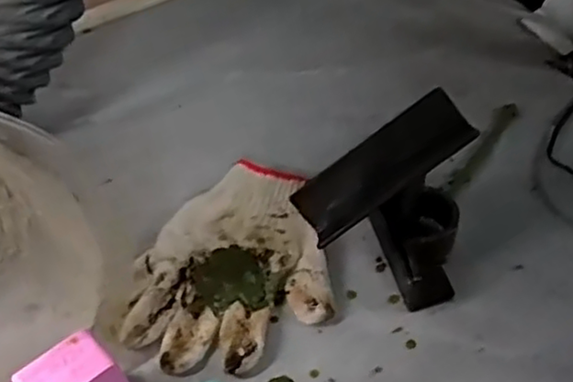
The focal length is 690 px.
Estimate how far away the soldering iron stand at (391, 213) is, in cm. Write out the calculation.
Endpoints: (317, 247), (478, 131)
Physical span: about 14.5 cm
Span in pixels = sqrt((478 - 317)^2 + (247 - 131)^2) = 198 px
Distance = focal length * physical span / span in pixels = 690 * 14.5 / 198 = 50.5 cm
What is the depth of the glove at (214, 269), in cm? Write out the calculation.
Endpoints: (123, 315), (333, 314)
Physical span: about 16.3 cm
Span in pixels = sqrt((333 - 123)^2 + (315 - 314)^2) = 210 px
Distance = focal length * physical span / span in pixels = 690 * 16.3 / 210 = 53.6 cm
